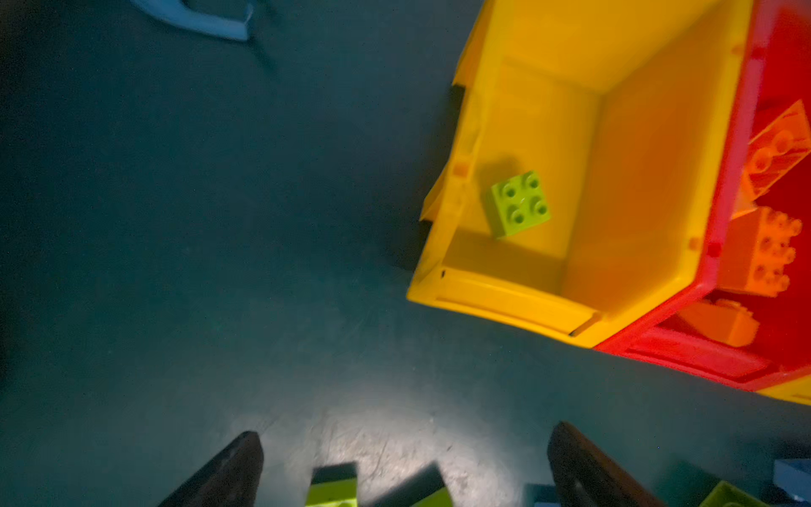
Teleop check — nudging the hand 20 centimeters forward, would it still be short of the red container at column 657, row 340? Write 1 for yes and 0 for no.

0

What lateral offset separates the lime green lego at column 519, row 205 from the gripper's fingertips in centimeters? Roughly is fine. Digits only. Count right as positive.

8

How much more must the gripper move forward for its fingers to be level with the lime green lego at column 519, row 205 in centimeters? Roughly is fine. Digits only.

12

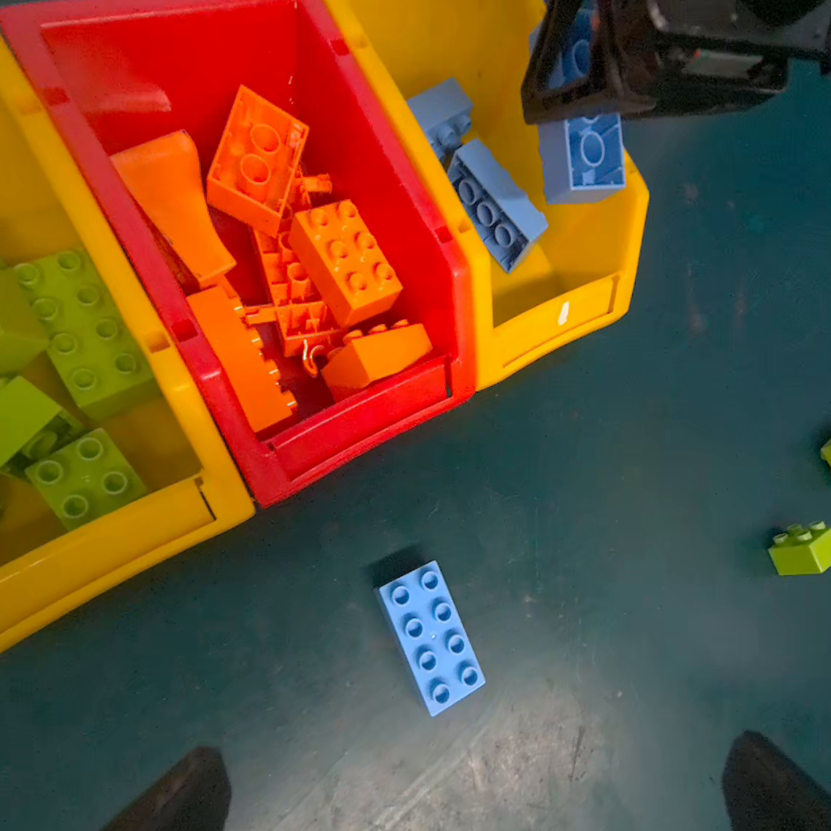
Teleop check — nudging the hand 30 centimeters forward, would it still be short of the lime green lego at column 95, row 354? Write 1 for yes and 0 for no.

0

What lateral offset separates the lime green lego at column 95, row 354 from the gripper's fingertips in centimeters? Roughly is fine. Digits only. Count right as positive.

-16

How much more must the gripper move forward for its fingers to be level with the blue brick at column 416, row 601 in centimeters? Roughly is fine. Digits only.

13

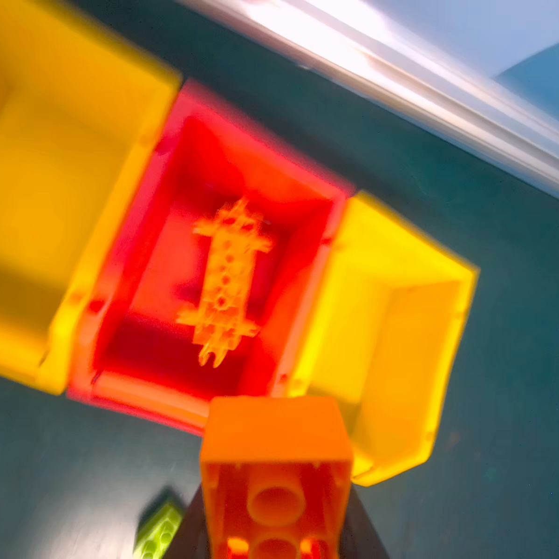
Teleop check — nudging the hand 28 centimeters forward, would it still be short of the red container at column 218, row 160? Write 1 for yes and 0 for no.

0

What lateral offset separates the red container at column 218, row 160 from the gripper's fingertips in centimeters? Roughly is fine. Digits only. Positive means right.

-3

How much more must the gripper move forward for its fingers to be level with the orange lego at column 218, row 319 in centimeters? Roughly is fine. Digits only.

14

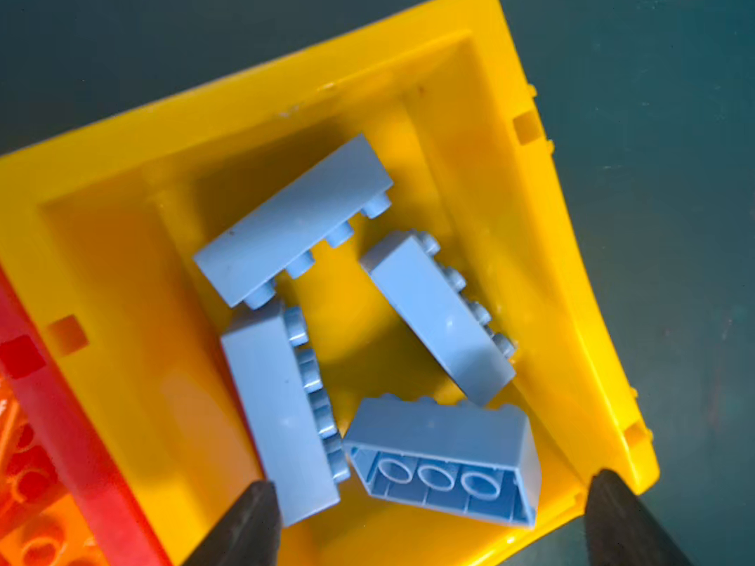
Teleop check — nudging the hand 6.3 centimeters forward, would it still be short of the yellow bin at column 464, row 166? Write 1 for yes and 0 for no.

1

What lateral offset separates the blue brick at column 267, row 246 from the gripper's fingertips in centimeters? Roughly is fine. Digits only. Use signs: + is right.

-5

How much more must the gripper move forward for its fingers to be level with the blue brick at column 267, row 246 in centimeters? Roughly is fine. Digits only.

7

